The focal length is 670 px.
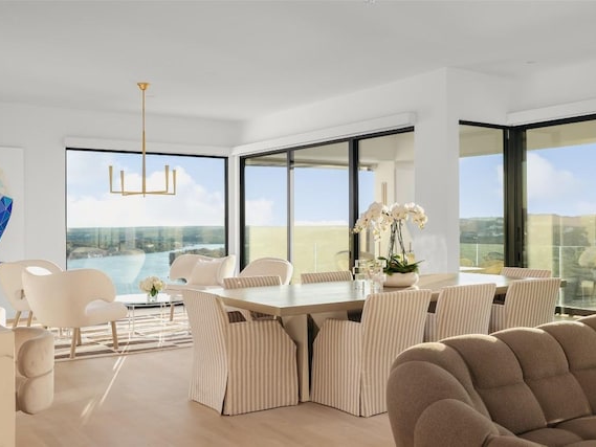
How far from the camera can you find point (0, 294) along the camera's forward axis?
8.41 metres

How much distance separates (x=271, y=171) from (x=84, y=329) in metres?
3.50

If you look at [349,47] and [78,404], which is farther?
[349,47]

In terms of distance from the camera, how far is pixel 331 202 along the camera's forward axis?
849 centimetres

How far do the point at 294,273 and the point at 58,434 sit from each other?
5.54m

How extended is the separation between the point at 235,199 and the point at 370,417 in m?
6.54

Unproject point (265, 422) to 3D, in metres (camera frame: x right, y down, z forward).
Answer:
(-0.20, 1.22, 4.07)

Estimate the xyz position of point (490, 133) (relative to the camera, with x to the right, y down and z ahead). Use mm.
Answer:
(2047, -957, 7091)

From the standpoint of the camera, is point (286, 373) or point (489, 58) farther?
point (489, 58)

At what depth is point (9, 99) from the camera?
830cm

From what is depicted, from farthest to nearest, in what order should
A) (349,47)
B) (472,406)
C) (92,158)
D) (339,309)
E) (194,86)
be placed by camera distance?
(92,158) → (194,86) → (349,47) → (339,309) → (472,406)

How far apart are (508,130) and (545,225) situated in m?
1.11

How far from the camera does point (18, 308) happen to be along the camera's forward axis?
23.8 feet

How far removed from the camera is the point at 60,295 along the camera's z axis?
601cm

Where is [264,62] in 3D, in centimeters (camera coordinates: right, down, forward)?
(-32, -154, 635)

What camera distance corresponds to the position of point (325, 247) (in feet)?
28.4

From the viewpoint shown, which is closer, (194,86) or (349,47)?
(349,47)

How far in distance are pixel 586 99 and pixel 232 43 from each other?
11.2ft

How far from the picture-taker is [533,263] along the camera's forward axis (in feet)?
23.0

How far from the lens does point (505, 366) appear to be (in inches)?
95.6

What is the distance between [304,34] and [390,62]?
1246 millimetres

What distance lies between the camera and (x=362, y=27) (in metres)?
5.26

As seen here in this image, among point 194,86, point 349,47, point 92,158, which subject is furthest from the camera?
point 92,158
